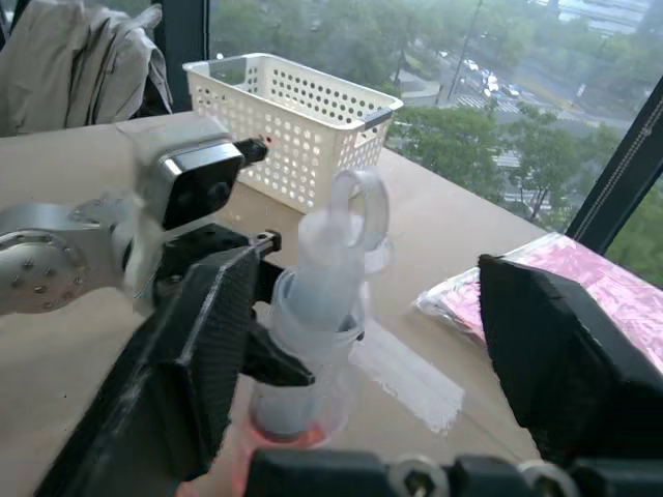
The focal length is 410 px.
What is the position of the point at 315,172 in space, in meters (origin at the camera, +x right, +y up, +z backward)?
(-0.013, 0.089, -0.491)

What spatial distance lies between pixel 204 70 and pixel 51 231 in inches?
14.88

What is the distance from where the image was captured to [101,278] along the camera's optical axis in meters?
0.26

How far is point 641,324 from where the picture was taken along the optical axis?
0.38m

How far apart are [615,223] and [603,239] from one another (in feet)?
0.12

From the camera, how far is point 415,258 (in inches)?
18.16

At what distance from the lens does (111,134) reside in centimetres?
61.4

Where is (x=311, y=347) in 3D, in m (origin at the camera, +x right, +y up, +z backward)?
(-0.007, -0.045, -0.184)

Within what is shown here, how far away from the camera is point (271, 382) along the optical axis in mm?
192

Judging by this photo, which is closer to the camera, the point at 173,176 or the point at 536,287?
the point at 536,287

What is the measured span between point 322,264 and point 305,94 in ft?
1.71

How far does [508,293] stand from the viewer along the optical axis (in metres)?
0.09

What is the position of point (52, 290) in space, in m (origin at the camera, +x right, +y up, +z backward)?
(-0.165, -0.026, -0.243)

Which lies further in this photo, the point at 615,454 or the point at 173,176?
the point at 173,176

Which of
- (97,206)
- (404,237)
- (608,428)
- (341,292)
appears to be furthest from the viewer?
(404,237)

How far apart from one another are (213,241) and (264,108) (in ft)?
1.01

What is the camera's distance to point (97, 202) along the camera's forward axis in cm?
25.9

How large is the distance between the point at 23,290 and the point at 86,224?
0.164 ft

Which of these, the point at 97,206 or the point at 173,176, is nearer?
the point at 173,176

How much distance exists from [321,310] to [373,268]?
29 mm

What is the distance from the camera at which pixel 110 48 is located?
31.08 inches

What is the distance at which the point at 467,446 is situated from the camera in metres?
0.30

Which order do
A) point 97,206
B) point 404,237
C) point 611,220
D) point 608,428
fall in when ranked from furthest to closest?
point 611,220
point 404,237
point 97,206
point 608,428
